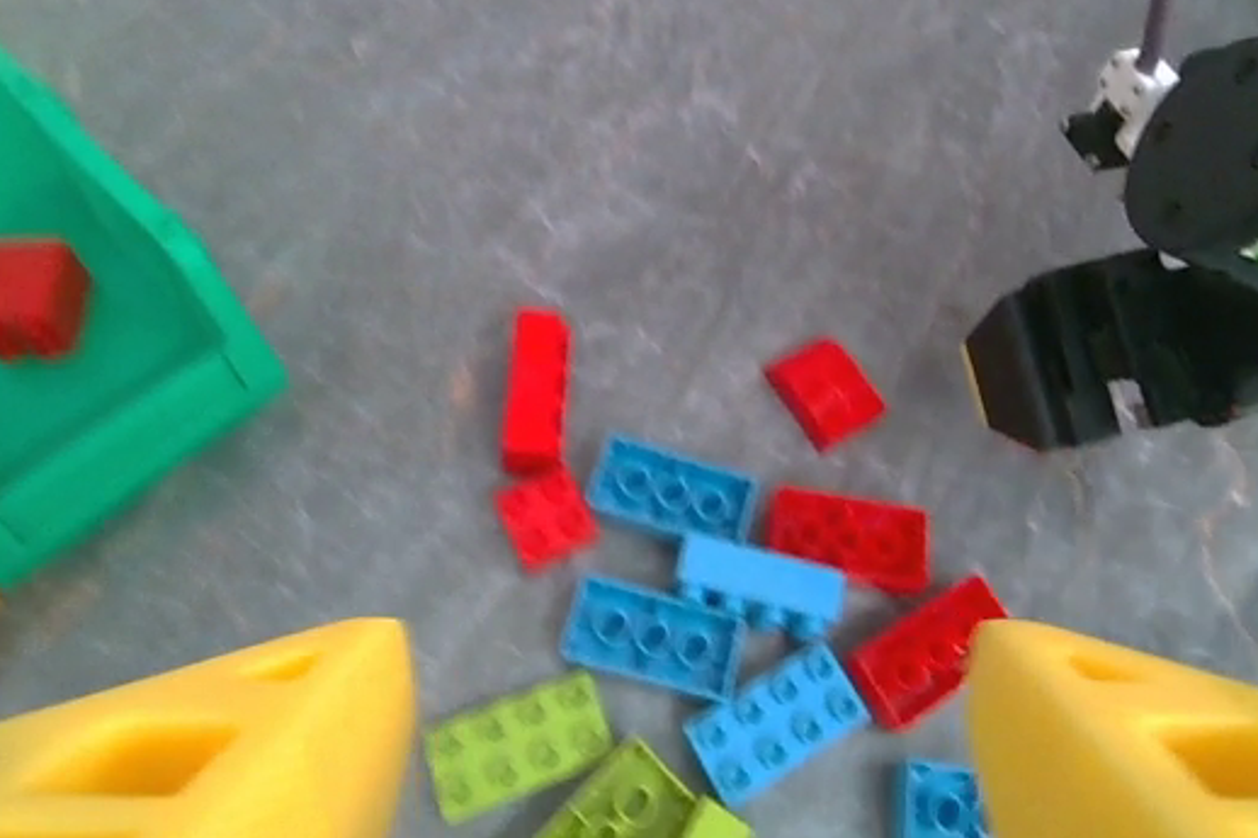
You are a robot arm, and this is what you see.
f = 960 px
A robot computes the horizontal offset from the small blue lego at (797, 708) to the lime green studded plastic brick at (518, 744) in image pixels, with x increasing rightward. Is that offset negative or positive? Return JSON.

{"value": "negative"}

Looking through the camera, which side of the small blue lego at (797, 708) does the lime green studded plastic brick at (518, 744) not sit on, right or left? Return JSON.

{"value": "right"}

